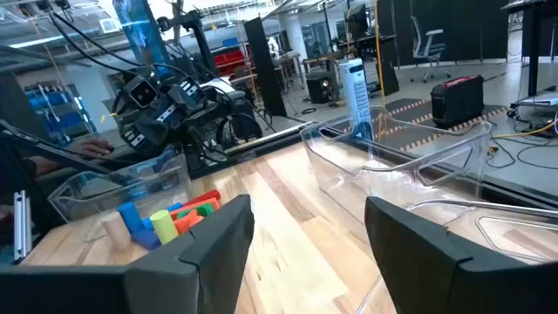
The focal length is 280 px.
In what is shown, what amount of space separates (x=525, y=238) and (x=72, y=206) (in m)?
0.81

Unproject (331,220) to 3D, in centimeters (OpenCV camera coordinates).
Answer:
(6.9, 8.6, 40.4)

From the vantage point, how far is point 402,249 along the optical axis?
0.08 metres

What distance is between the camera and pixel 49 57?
3444mm

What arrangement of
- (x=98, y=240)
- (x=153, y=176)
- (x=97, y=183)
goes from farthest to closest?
(x=97, y=183) → (x=153, y=176) → (x=98, y=240)

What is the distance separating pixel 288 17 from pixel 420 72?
7.845 feet

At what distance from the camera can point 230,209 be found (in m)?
0.09

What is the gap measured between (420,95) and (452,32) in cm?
125.1

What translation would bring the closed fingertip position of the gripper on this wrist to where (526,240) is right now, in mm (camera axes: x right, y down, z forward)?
(241, 65, 181)

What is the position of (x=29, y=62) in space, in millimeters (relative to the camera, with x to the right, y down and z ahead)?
(-3059, -1176, 3366)

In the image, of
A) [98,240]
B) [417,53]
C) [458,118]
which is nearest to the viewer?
[98,240]

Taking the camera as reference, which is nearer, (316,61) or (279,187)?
(279,187)

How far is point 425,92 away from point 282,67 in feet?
7.33

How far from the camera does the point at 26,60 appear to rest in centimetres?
335.2

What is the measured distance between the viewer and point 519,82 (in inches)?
147.59

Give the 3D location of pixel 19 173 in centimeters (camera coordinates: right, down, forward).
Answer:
(-59.4, 2.9, 62.9)

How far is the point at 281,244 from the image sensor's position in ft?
1.24

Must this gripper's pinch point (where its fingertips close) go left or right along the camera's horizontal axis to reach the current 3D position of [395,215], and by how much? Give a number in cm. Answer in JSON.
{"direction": "right", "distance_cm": 2.3}

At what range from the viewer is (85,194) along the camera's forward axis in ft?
2.18

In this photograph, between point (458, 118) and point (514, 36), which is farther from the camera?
point (514, 36)

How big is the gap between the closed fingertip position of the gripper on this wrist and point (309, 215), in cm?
32.6

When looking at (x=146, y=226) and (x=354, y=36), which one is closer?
(x=146, y=226)

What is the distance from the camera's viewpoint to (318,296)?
0.29 m

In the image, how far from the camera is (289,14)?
14.635 ft

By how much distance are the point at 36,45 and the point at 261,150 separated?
413.0 cm

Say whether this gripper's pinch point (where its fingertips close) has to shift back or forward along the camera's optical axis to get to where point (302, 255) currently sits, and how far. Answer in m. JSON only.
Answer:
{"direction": "forward", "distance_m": 0.242}

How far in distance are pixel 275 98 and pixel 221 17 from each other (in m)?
2.40
